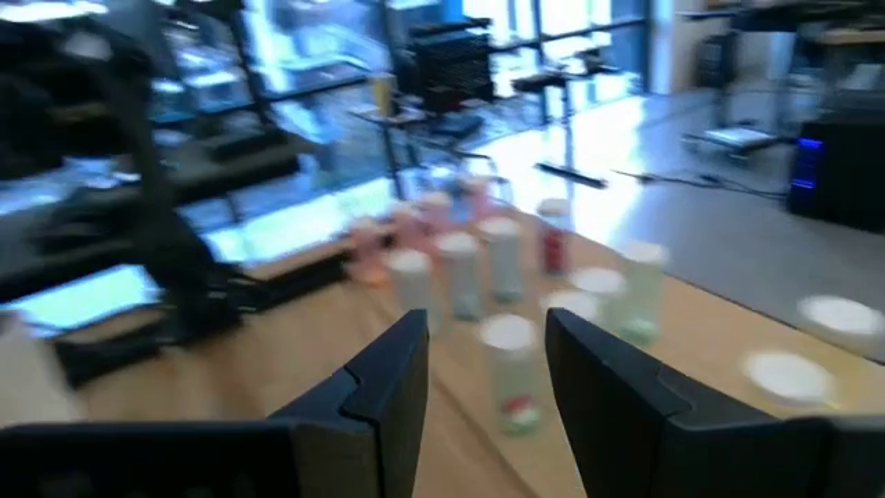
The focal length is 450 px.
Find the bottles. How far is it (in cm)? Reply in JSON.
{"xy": [510, 367], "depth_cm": 21.7}
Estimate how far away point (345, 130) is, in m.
3.733
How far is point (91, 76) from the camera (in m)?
0.311
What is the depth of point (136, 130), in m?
0.337
